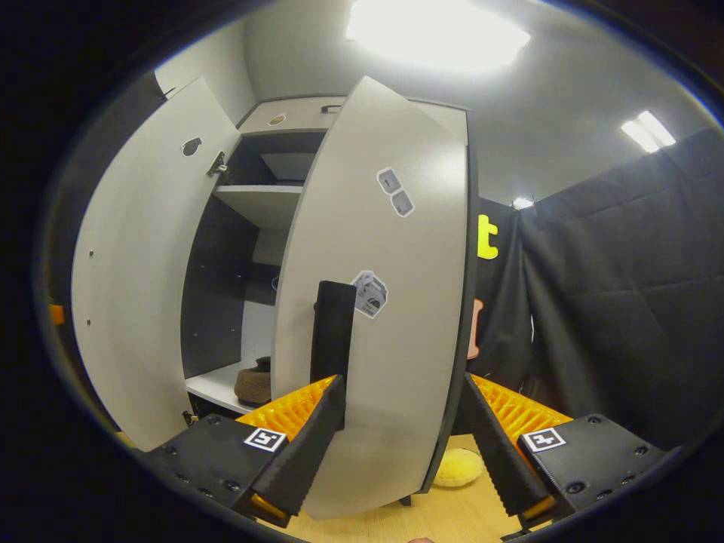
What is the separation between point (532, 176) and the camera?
102.9 cm

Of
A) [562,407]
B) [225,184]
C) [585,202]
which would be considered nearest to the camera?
[225,184]

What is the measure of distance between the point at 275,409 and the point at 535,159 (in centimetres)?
164.5

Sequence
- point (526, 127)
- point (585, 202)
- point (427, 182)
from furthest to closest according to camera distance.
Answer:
point (526, 127) → point (585, 202) → point (427, 182)

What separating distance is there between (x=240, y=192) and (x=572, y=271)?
1104 mm

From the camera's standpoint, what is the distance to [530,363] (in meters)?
0.802

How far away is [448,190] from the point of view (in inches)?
12.73

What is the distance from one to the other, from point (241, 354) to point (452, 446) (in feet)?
2.879

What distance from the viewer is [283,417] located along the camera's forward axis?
0.092m

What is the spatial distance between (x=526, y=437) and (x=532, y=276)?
111.6cm

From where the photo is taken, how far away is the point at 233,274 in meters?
0.562

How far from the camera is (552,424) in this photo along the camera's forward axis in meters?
0.058

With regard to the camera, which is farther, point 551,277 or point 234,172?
point 551,277

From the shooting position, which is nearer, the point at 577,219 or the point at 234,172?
the point at 234,172

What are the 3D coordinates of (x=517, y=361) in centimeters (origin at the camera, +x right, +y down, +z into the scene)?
(66.9, 45.8, 82.9)

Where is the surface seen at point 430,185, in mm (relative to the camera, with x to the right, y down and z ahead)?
(92, -139, 309)

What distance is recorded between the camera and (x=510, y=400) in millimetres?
89

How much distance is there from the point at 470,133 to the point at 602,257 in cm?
70.5

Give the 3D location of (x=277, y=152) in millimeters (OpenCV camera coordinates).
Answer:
(-221, -328, 505)

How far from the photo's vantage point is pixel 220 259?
49.4 centimetres

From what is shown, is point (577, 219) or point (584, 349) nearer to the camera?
point (584, 349)

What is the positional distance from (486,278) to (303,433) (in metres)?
1.069

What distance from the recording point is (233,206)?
0.483 meters
